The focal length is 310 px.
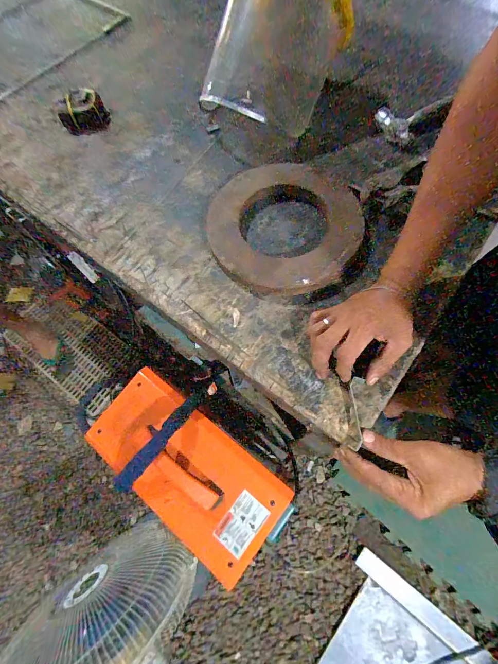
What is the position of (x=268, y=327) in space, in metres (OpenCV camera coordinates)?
(0.027, -0.007, 0.435)

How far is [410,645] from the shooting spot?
89.6 centimetres

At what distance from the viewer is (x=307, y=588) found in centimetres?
97.5

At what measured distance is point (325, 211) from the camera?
1.622ft

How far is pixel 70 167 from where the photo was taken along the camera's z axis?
1.891 ft

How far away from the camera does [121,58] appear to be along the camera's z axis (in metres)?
0.775

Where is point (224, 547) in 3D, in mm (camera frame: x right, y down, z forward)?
(-42, 373, 532)

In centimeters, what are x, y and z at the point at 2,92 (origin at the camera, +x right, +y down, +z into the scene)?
(-54.9, -53.3, 68.6)

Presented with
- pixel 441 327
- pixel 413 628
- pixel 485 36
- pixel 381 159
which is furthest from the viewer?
pixel 413 628

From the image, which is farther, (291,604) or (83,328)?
(83,328)

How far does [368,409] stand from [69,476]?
1193 millimetres

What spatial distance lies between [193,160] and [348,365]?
0.461 meters

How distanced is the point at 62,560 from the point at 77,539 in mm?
73

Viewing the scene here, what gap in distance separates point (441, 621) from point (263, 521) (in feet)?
2.791

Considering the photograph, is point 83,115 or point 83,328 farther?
point 83,328

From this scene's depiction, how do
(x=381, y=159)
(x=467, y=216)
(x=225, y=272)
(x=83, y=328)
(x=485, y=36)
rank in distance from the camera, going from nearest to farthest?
(x=467, y=216)
(x=225, y=272)
(x=381, y=159)
(x=485, y=36)
(x=83, y=328)

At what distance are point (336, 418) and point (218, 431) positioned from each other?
0.984 feet

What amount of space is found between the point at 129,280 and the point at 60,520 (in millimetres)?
1075

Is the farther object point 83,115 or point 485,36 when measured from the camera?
point 485,36

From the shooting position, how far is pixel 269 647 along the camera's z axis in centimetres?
92.8

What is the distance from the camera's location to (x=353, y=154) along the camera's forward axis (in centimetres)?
55.3

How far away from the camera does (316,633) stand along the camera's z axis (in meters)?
0.932

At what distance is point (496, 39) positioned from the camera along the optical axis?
266 millimetres
